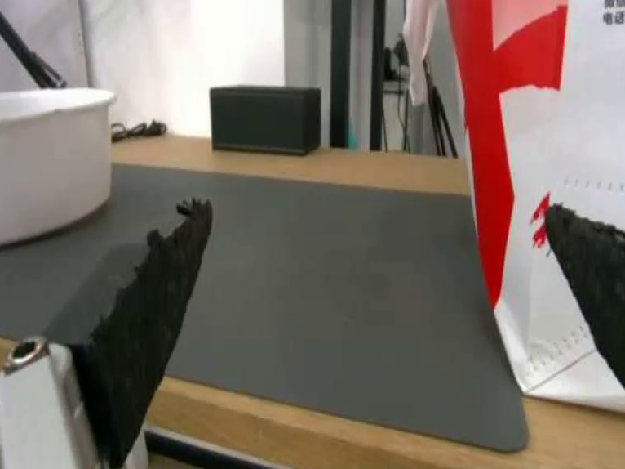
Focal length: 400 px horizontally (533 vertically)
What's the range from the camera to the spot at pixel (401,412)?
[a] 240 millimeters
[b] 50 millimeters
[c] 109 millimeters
a
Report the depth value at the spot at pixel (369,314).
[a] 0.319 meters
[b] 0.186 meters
a
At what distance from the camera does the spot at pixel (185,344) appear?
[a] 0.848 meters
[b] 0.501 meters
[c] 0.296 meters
c
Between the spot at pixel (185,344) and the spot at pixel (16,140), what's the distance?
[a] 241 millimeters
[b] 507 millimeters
a
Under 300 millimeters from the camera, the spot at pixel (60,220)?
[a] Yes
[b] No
b
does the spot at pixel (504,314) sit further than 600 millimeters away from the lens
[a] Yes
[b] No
b
